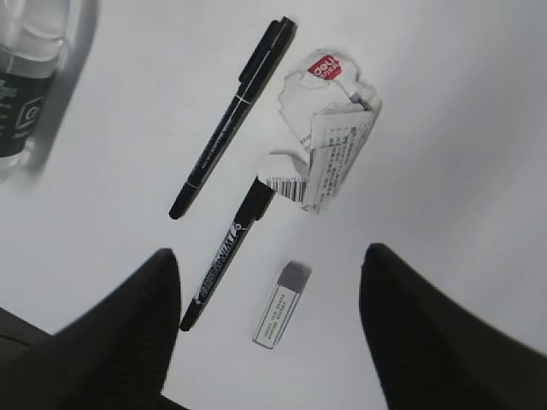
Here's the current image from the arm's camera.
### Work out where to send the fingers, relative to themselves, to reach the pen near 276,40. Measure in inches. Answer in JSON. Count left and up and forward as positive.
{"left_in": -0.2, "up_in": 2.1, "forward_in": 5.5}

